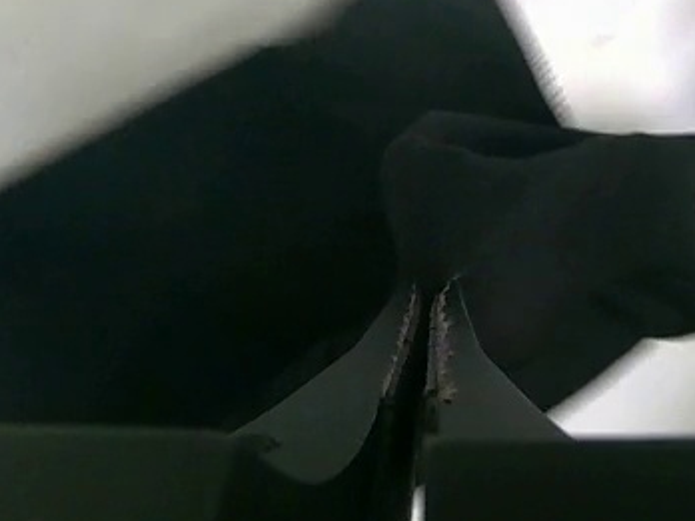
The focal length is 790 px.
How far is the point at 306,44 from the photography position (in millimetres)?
288

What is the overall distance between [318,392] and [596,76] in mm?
312

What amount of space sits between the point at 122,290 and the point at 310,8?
121 mm

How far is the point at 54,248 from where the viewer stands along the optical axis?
0.258m

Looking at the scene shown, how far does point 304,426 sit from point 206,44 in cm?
21.9

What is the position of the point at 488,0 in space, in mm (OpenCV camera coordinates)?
(60, -110, 323)

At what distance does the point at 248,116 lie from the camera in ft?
0.912

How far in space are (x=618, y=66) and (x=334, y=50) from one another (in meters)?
0.158

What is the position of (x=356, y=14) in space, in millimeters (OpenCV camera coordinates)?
(4, -94, 296)

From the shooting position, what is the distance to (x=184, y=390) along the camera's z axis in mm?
280

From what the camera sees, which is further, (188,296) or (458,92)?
(458,92)

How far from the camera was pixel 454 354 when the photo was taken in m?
0.106

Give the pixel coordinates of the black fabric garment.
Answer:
(550, 218)

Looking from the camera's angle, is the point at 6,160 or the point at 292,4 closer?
the point at 6,160

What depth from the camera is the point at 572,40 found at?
0.352 m

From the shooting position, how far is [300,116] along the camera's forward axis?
0.285 m

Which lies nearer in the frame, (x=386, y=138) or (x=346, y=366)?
(x=346, y=366)

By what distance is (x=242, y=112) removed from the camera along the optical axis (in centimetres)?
27.7
